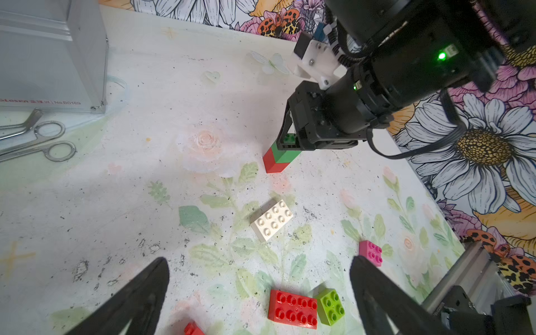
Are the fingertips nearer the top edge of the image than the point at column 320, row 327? Yes
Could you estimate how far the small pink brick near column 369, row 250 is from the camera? Approximately 336 millimeters
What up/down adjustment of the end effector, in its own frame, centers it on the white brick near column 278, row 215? 117 millimeters down
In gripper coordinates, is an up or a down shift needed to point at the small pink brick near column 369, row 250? Down
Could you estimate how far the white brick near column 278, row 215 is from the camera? Approximately 297 millimeters
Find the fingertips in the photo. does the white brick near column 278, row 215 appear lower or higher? Higher
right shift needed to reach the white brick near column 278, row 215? Yes
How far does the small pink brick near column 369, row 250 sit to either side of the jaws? 192 millimeters to the right
